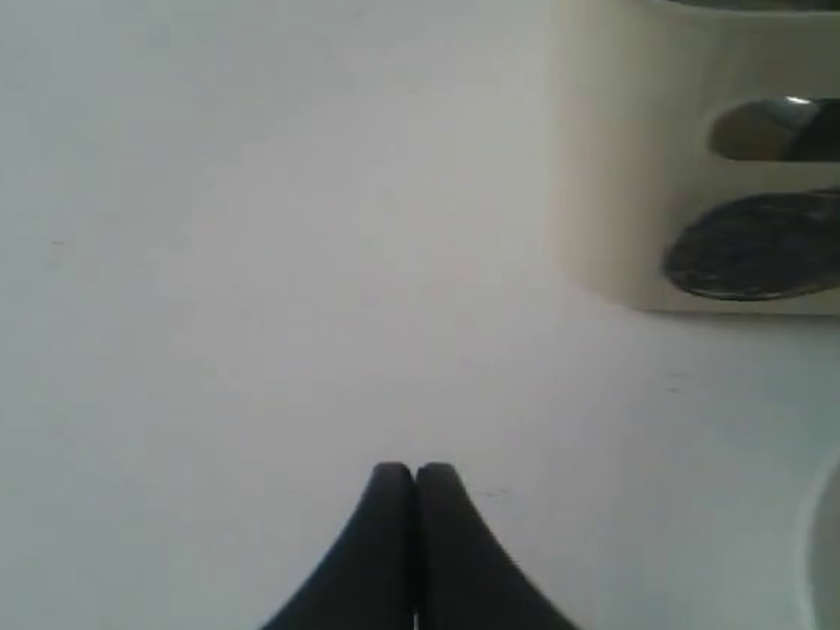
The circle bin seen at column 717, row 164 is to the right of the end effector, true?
yes

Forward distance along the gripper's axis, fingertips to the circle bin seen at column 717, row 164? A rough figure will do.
102 mm forward.

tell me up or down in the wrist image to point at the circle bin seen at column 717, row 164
It has to go up to point at the circle bin seen at column 717, row 164.

